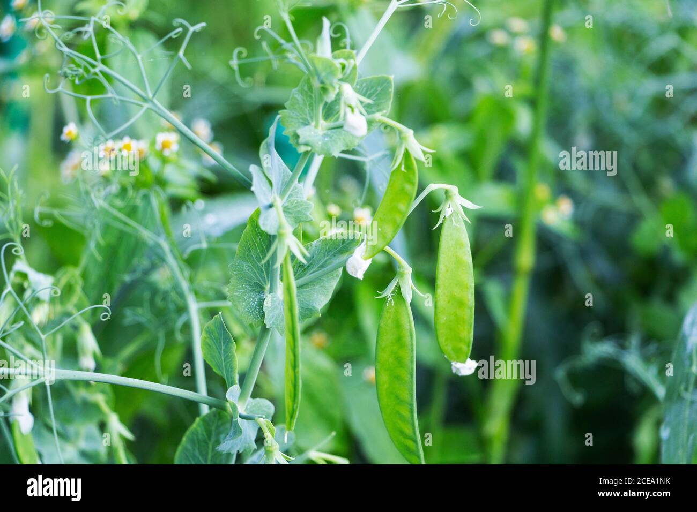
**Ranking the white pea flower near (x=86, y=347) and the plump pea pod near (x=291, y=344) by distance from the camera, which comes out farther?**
white pea flower

